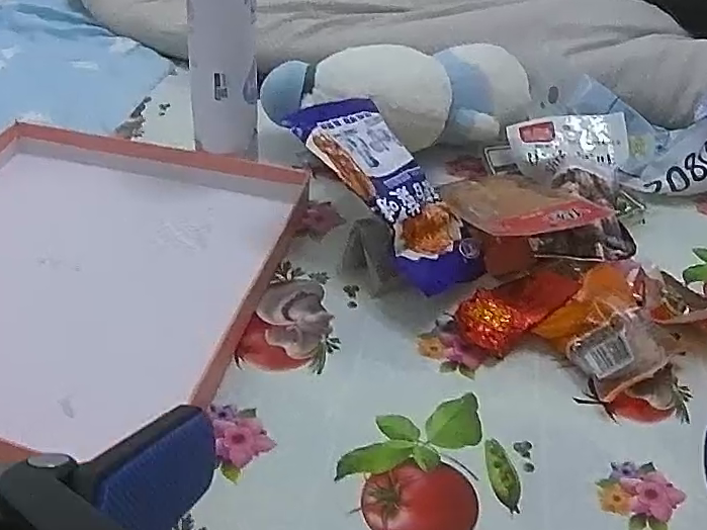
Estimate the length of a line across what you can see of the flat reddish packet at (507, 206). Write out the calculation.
Real size ≈ 12.8 cm
Edge pixels: (448, 206), (608, 206)
Size in the image = 608 - 448 = 160 px
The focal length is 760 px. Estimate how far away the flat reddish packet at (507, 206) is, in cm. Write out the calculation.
Depth = focal length * real size / size in the image = 760 * 12.8 / 160 = 60.8 cm
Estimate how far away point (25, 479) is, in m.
0.084
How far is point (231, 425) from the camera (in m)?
0.446
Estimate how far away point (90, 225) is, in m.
0.581
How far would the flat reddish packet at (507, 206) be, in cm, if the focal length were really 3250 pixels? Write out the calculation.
Depth = focal length * real size / size in the image = 3250 * 12.8 / 160 = 260.0 cm
